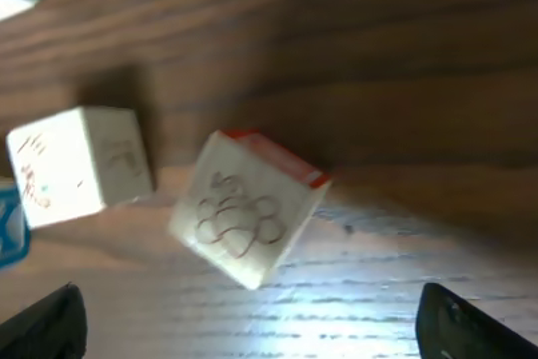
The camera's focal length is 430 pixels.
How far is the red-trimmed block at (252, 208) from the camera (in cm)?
11.2
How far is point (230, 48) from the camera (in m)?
0.138
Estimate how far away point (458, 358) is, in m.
0.078
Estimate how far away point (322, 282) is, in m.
0.133
